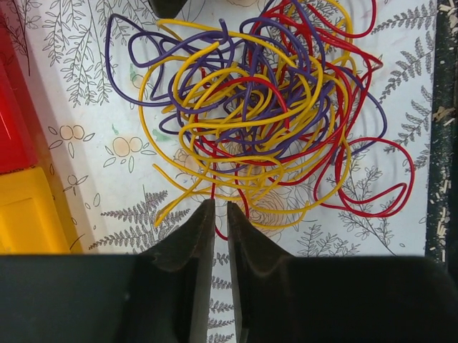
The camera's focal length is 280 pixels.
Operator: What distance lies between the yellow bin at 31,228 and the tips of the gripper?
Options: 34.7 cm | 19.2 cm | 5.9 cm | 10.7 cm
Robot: 10.7 cm
